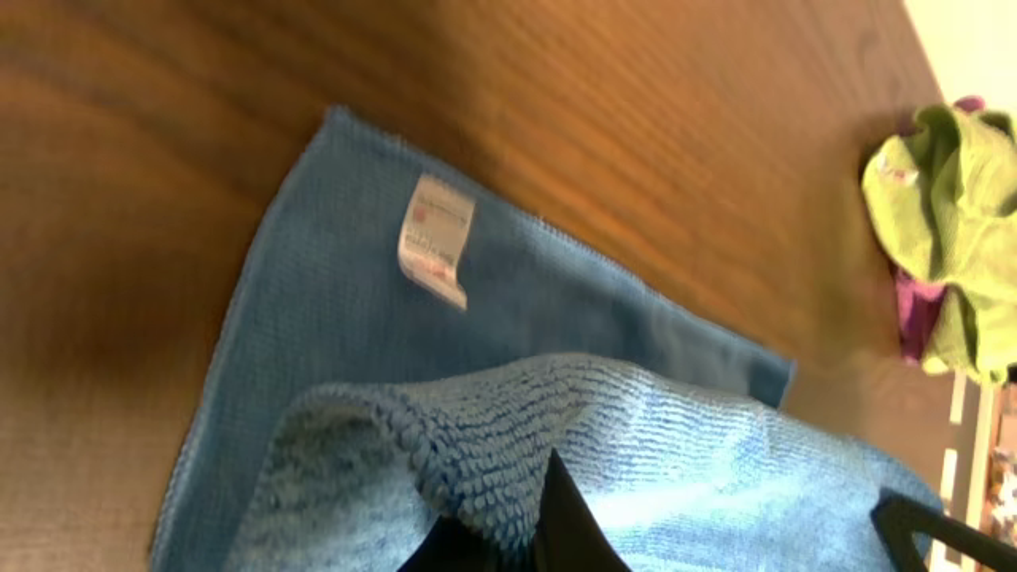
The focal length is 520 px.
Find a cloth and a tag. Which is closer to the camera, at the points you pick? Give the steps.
Cloth: pixel (941, 172), depth ≈ 44.4 cm
Tag: pixel (439, 213), depth ≈ 16.3 cm
Depths: 16.3 < 44.4
Closer to the camera: tag
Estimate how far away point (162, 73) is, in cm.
11.3
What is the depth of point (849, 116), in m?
0.398
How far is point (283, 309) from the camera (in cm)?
13.4
